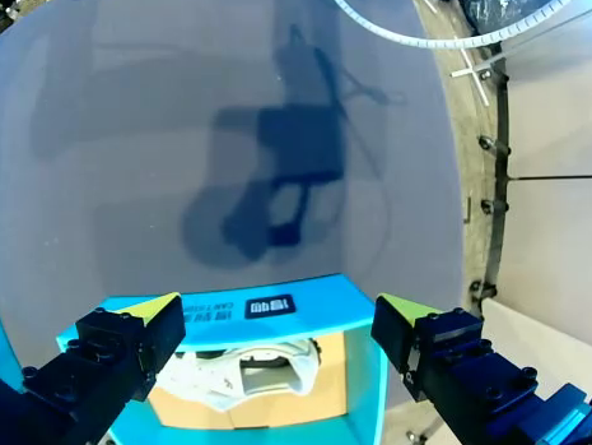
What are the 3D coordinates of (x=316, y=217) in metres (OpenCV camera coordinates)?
(0.028, -0.007, 0.366)

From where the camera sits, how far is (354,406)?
37.1cm

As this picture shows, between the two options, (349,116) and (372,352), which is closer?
(372,352)

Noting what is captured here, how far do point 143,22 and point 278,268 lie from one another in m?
0.447

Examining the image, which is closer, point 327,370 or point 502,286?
point 327,370

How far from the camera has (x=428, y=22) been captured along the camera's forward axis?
44.74 inches

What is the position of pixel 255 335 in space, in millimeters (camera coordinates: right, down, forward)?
(-37, 107, 236)

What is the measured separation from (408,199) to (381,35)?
0.888 feet

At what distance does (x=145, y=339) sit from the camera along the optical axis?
7.0 centimetres

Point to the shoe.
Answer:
(243, 369)

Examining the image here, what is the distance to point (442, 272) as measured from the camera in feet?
1.344

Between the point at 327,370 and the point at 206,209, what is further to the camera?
the point at 327,370

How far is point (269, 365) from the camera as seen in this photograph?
1.074 ft

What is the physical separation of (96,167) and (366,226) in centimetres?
40.9

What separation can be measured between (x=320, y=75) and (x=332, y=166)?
134 mm

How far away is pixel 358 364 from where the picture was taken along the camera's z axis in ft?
1.103

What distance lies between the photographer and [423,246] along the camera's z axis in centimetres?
39.7

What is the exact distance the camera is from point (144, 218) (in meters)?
0.333
